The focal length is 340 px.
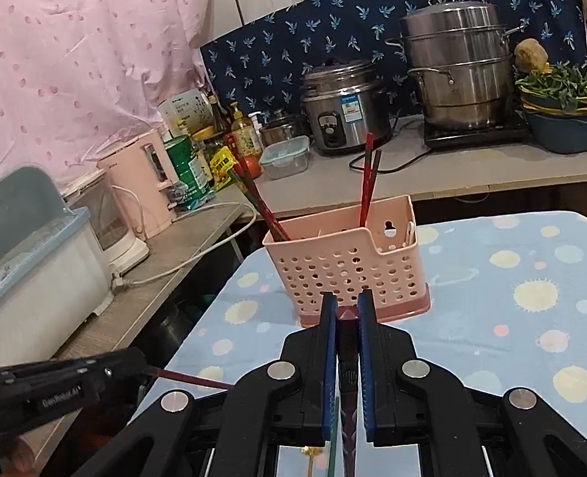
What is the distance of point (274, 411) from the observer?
0.234ft

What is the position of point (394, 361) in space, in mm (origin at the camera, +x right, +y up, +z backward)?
(25, -32, -82)

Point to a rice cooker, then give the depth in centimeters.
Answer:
(344,106), 89.9 centimeters

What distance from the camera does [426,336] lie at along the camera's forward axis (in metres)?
0.386

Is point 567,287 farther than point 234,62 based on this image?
No

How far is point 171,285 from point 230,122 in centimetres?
81.6

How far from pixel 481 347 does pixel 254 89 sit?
1258 mm

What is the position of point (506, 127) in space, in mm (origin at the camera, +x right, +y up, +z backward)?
(517, 271, -696)

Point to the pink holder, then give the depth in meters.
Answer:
(346, 272), 0.417 meters

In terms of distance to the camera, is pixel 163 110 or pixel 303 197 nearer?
pixel 303 197

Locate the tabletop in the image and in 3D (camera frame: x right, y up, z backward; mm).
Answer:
(541,344), at (269, -125, -298)

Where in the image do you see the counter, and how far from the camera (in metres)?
(485, 167), 0.649 metres

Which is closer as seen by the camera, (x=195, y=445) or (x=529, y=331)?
(x=195, y=445)

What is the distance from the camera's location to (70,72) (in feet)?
2.379

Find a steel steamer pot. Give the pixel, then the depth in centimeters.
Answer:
(460, 64), 64.7 centimeters

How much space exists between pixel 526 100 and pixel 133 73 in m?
1.186

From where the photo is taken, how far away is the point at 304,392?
0.252 ft

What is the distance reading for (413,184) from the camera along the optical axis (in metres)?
0.693

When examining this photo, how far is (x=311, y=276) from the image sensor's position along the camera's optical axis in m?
0.433

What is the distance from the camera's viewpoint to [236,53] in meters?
1.212

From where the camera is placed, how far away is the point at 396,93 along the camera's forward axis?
3.660 feet

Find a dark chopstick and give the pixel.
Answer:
(349, 445)

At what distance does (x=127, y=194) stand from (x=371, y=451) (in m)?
0.753
